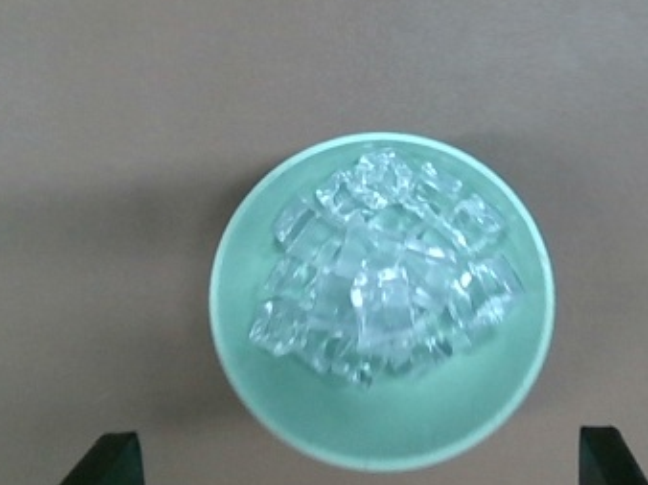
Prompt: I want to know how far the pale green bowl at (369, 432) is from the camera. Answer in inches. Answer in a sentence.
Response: Measured from the camera, the pale green bowl at (369, 432) is 12.3 inches away.

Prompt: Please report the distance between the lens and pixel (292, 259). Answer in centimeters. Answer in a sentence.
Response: Looking through the camera, pixel (292, 259) is about 30.2 centimeters away.

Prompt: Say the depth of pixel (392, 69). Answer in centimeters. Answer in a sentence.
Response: In camera coordinates, pixel (392, 69) has a depth of 32.1 centimeters.

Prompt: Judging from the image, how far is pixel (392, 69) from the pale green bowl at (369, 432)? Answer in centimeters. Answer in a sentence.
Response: A straight line from pixel (392, 69) to the pale green bowl at (369, 432) would be 15.4 centimeters long.

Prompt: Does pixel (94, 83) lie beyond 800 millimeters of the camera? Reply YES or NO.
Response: NO

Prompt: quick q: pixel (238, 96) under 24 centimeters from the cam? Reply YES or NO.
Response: NO

